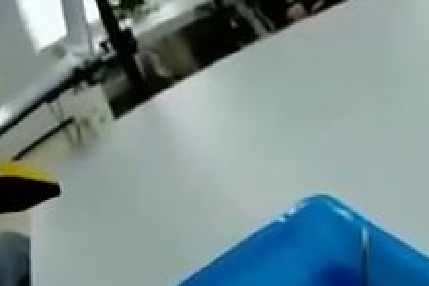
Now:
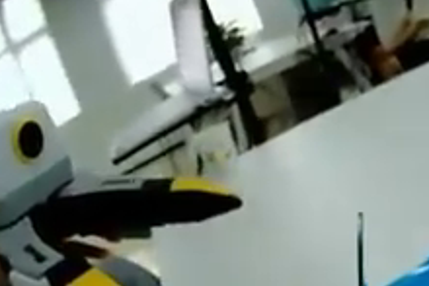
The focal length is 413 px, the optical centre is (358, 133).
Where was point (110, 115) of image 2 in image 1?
[13, 83]
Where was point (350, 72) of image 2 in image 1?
[251, 26]
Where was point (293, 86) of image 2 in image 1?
[193, 43]
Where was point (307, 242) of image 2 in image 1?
[162, 212]
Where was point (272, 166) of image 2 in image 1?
[145, 129]
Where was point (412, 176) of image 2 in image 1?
[277, 134]
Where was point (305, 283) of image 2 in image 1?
[154, 259]
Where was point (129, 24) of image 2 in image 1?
out of view
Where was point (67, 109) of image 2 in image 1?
out of view
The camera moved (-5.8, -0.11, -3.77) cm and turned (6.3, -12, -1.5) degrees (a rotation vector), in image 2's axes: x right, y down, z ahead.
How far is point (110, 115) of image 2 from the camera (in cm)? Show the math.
In image 1: (13, 83)
Lens distortion: too large to triangulate
Depth ≈ 360.4 cm
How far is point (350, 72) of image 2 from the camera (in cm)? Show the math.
In image 1: (251, 26)
Lens distortion: too large to triangulate
Depth ≈ 247.1 cm
